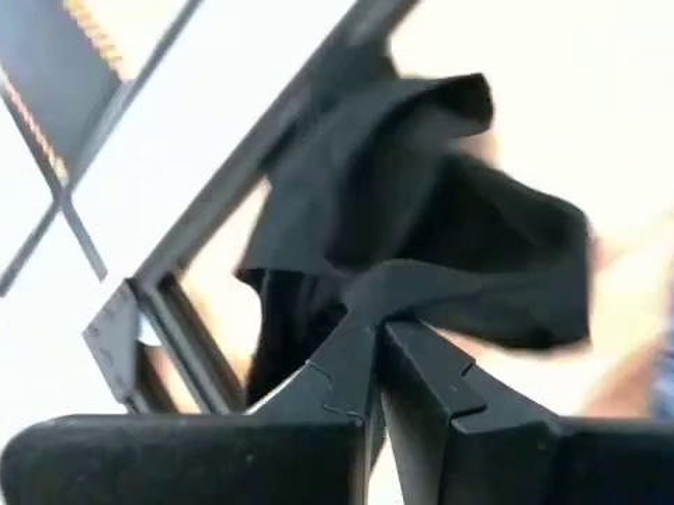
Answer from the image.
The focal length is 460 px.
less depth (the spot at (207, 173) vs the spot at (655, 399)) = The spot at (655, 399)
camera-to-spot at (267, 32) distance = 25.8 cm
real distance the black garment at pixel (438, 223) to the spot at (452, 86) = 6.3 cm
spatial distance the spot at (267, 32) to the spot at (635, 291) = 22.5 cm
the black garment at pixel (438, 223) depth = 19.0 cm
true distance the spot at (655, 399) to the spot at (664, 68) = 12.9 cm
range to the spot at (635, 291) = 18.3 cm
